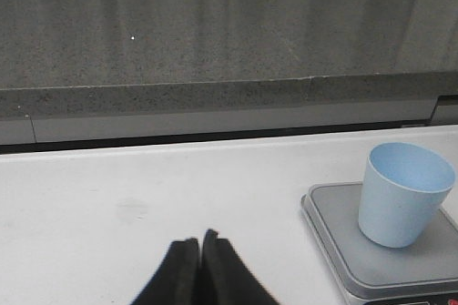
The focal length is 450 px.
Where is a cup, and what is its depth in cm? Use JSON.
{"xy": [410, 178], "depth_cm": 43.8}
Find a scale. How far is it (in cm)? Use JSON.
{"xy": [418, 297], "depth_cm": 41.1}
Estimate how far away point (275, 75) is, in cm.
60.3
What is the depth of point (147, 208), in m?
0.523
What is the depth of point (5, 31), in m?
0.689
